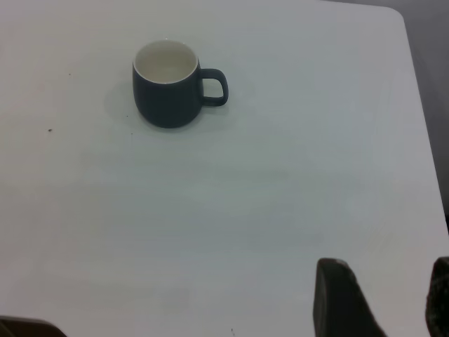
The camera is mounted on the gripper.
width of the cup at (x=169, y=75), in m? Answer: 0.099 m
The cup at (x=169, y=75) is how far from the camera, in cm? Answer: 57.1 cm
